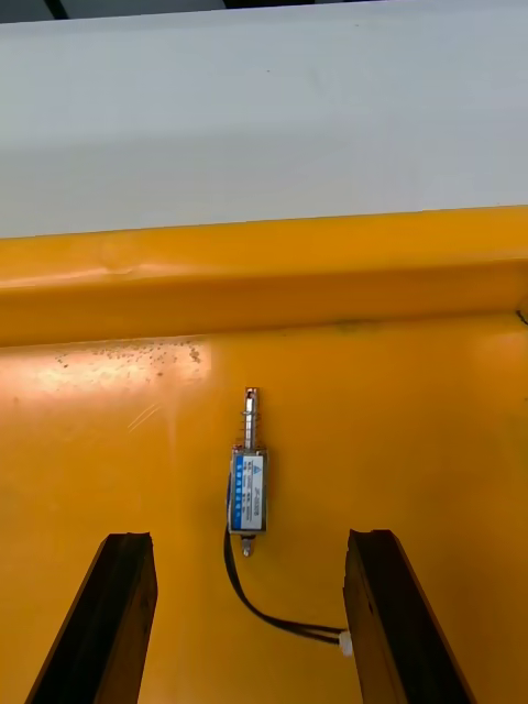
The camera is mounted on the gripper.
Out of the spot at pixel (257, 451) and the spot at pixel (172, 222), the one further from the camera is the spot at pixel (172, 222).
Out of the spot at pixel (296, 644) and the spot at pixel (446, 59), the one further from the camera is the spot at pixel (446, 59).
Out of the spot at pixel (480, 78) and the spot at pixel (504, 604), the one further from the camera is the spot at pixel (480, 78).
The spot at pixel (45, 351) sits 178 millimeters from the camera.
